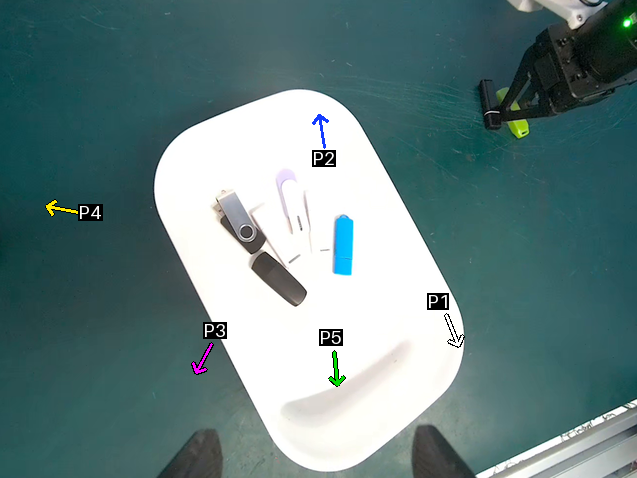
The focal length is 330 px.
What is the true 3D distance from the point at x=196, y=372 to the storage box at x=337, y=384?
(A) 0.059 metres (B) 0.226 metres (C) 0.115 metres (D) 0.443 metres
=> (C) 0.115 metres
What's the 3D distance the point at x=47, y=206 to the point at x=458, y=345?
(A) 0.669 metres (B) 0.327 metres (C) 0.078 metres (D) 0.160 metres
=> (B) 0.327 metres
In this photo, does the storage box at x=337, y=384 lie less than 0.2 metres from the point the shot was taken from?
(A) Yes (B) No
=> (B) No
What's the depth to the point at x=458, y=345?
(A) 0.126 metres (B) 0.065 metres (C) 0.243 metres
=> (C) 0.243 metres
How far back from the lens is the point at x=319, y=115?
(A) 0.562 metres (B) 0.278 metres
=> (B) 0.278 metres
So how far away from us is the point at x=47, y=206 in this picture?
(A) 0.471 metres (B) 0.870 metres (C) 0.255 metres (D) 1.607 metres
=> (C) 0.255 metres
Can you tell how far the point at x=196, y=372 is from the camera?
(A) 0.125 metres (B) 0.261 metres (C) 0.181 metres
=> (B) 0.261 metres
